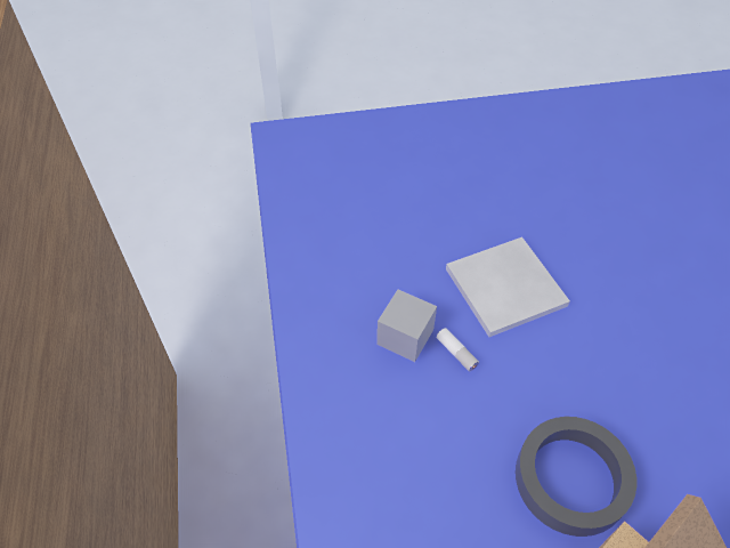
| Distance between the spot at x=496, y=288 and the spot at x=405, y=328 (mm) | 131 mm |
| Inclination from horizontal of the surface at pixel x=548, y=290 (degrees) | 0° |
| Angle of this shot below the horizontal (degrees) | 53° |
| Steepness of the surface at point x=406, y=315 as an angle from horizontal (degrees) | 0° |
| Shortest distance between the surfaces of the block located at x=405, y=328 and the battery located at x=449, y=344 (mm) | 8 mm |
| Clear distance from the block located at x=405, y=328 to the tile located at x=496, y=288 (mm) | 49 mm |
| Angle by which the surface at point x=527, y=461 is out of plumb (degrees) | 90° |
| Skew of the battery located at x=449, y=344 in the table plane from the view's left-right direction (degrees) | 53° |
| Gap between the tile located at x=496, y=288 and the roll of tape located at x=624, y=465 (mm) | 112 mm |
